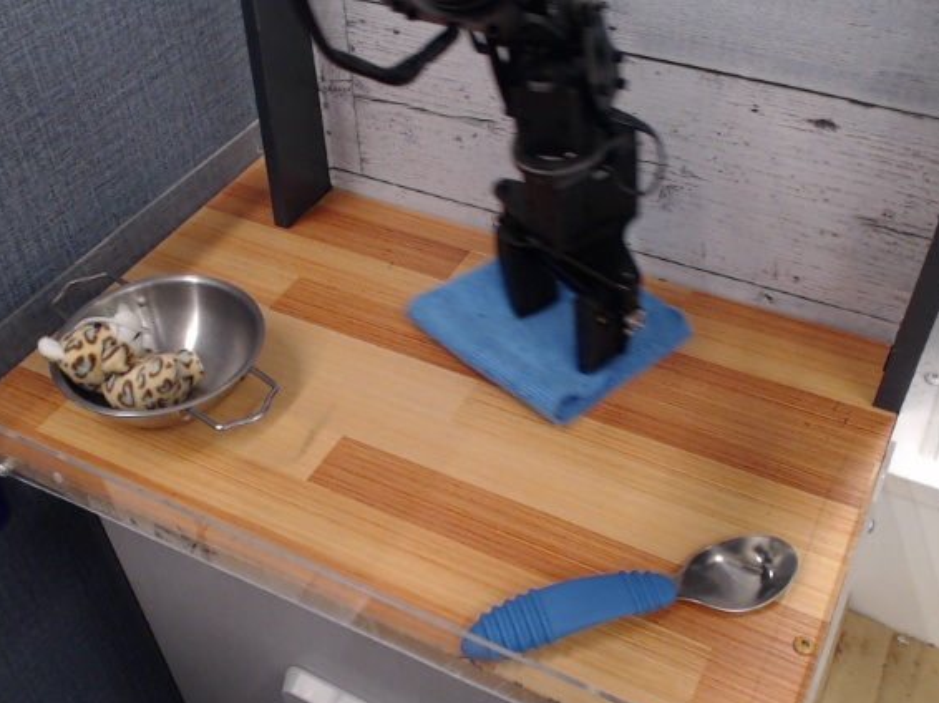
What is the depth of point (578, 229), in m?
0.453
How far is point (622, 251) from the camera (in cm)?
44.7
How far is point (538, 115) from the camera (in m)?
0.416
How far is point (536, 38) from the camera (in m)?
0.367
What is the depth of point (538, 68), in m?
0.412
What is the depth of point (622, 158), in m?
0.444
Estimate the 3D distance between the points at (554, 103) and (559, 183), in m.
0.035
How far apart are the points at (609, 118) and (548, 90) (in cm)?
4.9
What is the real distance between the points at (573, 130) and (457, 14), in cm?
10.9
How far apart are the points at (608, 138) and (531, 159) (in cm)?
3.6
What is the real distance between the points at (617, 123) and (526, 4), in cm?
10.9
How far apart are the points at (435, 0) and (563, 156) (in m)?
0.116
